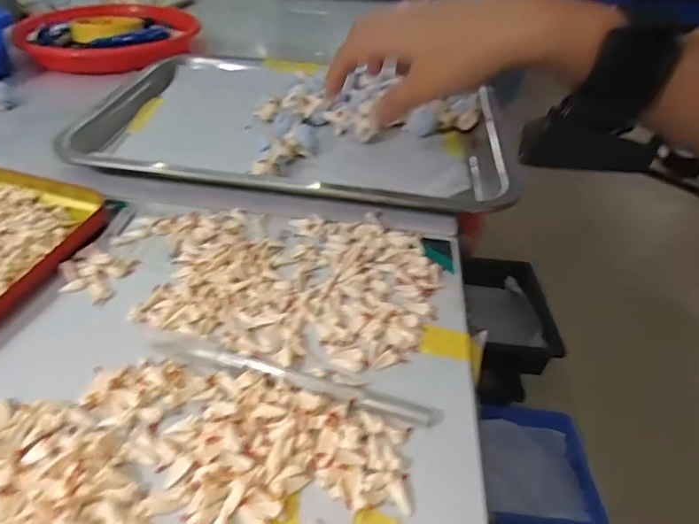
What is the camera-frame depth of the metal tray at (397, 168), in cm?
45.7
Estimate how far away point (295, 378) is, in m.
0.245
